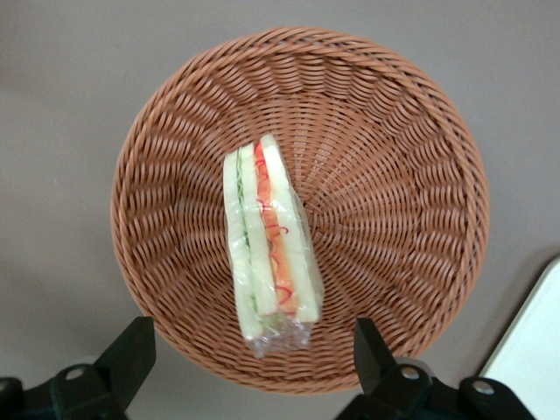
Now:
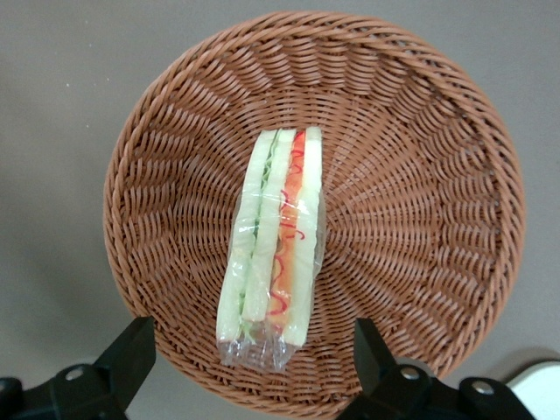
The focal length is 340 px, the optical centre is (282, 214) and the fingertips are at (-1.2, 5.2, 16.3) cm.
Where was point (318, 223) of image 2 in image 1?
[295, 214]
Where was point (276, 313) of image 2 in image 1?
[284, 301]
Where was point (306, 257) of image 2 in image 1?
[295, 246]
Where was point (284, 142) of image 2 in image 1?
[246, 157]
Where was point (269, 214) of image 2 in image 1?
[253, 223]
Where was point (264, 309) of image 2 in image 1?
[273, 302]
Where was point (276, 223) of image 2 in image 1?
[261, 228]
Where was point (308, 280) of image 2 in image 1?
[302, 265]
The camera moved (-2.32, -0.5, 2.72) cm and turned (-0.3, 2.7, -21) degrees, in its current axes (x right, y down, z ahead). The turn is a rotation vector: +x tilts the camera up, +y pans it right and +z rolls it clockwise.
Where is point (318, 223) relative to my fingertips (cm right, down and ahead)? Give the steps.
Match in image 1: (295, 214)
Lens distortion: small
Corrected for the turn = (295, 214) rotated by (0.3, -2.7, 21) degrees = (279, 214)
Disparity in x = 279 − 318 = -39 px
Pixels from centre = 279 − 282 = -3 px
Depth = (focal length × move right − pixels from centre × move ahead) / disparity = (340 × (-2.32) − (-3) × 2.72) / (-39) = (-788.8 − (-8.16)) / (-39) = -780.64 / (-39) = 20.0 cm
Right of the camera = (x − centre x) × depth / focal length = (318 − 282) × 20.0 / 340 = 2.1 cm
Down from the camera = (y − centre y) × depth / focal length = (223 − 214) × 20.0 / 340 = 0.5 cm
Offset = (right, down, depth) − fingertips = (2.1, 0.5, 20.0) − (-1.2, 5.2, 16.3) = (3.3, -4.7, 3.7) cm
If I closed now, would that point be between the fingertips? no
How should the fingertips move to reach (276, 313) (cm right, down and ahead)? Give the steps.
Match in image 1: (284, 301)
Lens distortion: small
Corrected for the turn = (284, 301) rotated by (0.3, -2.7, 21) degrees = (237, 291)
Disparity in x = 237 − 276 = -39 px
Pixels from centre = 237 − 282 = -45 px
Depth = (focal length × move right − pixels from centre × move ahead) / disparity = (340 × (-2.32) − (-45) × 2.72) / (-39) = (-788.8 − (-122.4)) / (-39) = -666.4 / (-39) = 17.1 cm
Right of the camera = (x − centre x) × depth / focal length = (276 − 282) × 17.1 / 340 = -0.3 cm
Down from the camera = (y − centre y) × depth / focal length = (313 − 214) × 17.1 / 340 = 5.0 cm
Offset = (right, down, depth) − fingertips = (-0.3, 5.0, 17.1) − (-1.2, 5.2, 16.3) = (0.9, -0.2, 0.8) cm
If I closed now, would that point be between the fingertips? maybe
